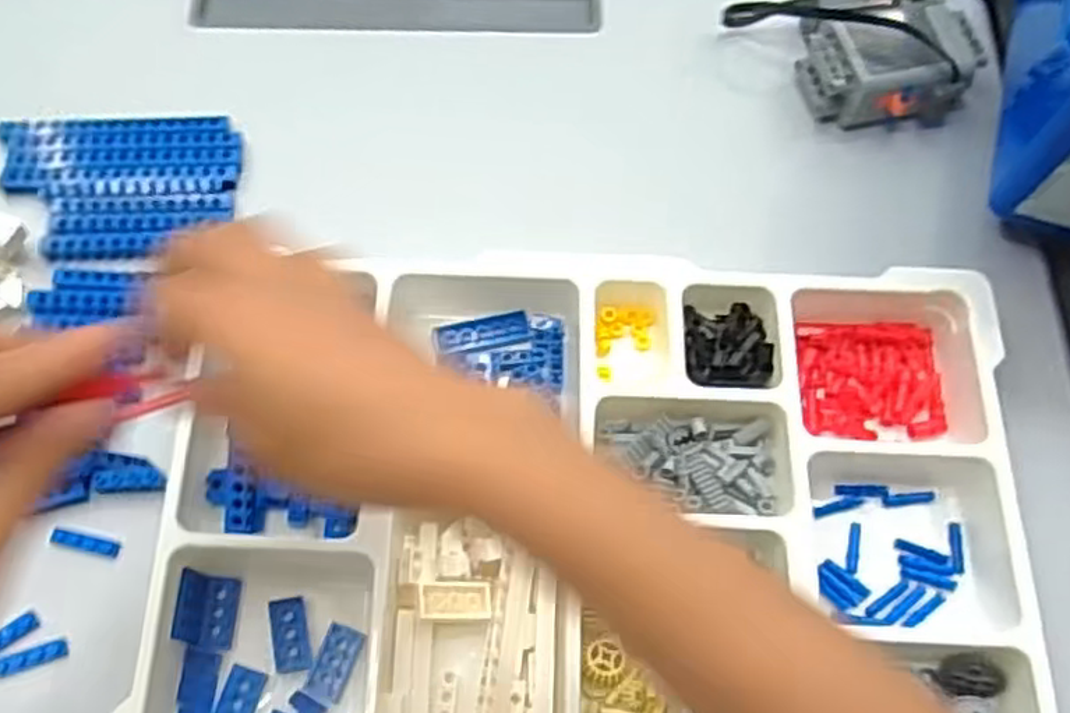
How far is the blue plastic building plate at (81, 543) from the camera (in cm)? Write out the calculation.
Edge pixels: (49, 533), (120, 551)
Actual size ≈ 3.4 cm
Apparent size = √((120 − 49)² + (551 − 533)²) = 73 px
Focal length ≈ 880 px
Distance = focal length × actual size / apparent size = 880 × 3.4 / 73 = 41.0 cm
